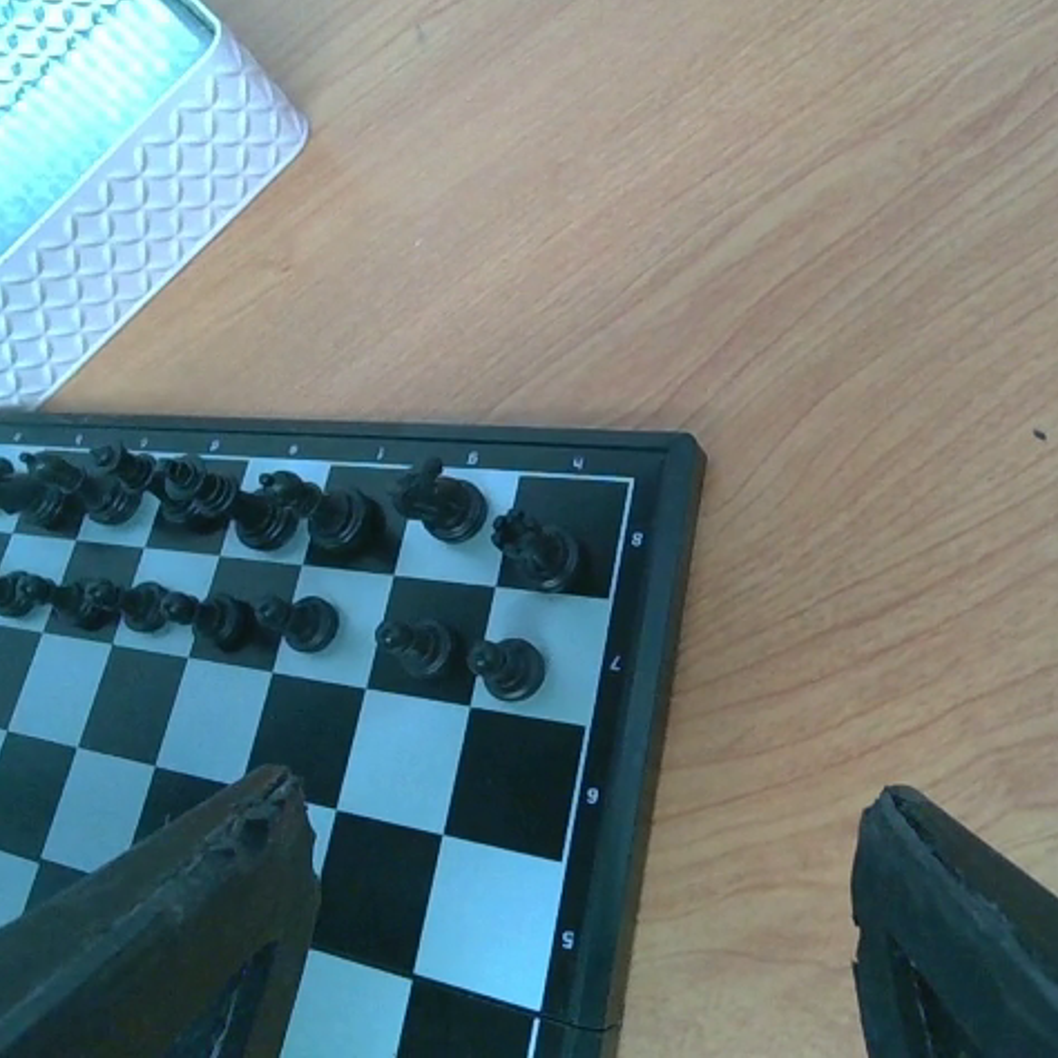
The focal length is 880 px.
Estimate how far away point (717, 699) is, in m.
0.218
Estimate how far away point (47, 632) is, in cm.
27.9
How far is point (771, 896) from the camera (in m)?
0.199
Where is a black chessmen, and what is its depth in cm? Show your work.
Pixel: (449, 505)
Opposite edges: (424, 525), (458, 478)
Span in pixels = √((458 − 424)² + (525 − 478)²) = 58 px
Actual span ≈ 1.5 cm
Depth = focal length × actual span / span in pixels = 880 × 1.5 / 58 = 22.8 cm
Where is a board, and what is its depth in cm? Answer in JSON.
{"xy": [32, 744], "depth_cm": 26.6}
